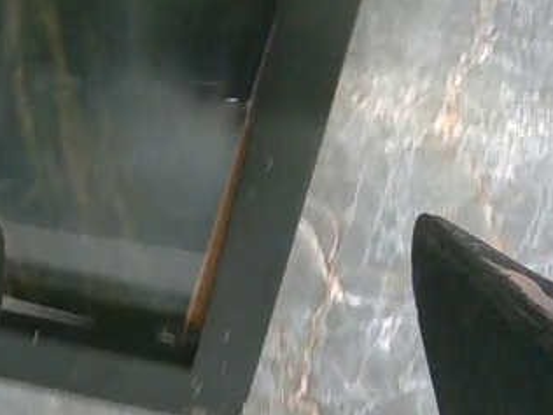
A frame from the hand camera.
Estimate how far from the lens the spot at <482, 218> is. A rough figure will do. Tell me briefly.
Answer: 250 millimeters from the camera.
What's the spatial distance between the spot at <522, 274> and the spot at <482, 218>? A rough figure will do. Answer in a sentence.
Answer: It's about 137 millimeters.
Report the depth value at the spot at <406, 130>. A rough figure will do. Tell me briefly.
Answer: Looks like 235 millimeters.
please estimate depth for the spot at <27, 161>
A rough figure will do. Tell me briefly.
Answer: Depth: 225 millimeters.
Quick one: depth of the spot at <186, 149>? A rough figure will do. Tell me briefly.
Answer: Around 224 millimeters.
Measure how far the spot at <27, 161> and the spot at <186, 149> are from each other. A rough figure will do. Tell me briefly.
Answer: Close to 49 millimeters.
